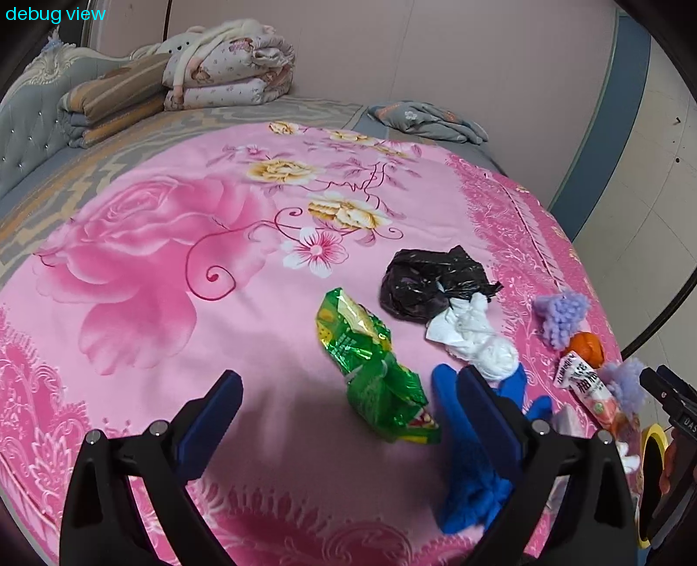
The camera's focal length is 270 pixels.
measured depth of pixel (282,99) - 114 cm
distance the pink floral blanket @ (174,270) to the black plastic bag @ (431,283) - 22 cm
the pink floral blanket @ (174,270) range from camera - 20 cm
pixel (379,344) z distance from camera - 15 cm
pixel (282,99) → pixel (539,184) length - 162 cm
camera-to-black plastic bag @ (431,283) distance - 20 cm
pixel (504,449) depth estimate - 6 cm
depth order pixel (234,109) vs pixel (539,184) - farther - pixel (539,184)
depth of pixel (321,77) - 119 cm
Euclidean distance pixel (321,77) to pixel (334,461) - 175 cm
